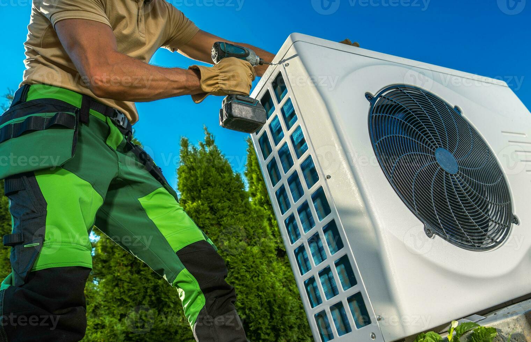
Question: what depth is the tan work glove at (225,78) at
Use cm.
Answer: 102.4

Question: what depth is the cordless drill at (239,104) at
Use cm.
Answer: 101.8

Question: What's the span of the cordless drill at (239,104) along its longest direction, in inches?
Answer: 7.4

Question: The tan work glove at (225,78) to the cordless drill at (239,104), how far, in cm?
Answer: 6.2

